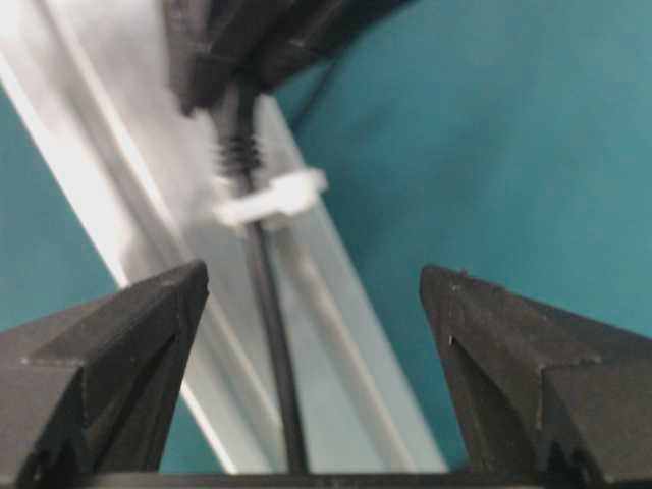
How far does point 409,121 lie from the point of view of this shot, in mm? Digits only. 230
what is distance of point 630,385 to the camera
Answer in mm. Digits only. 80
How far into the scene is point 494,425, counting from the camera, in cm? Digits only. 11.9
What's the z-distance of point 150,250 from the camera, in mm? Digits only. 181
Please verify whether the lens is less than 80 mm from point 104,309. No
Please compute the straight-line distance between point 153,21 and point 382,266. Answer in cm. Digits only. 10.9
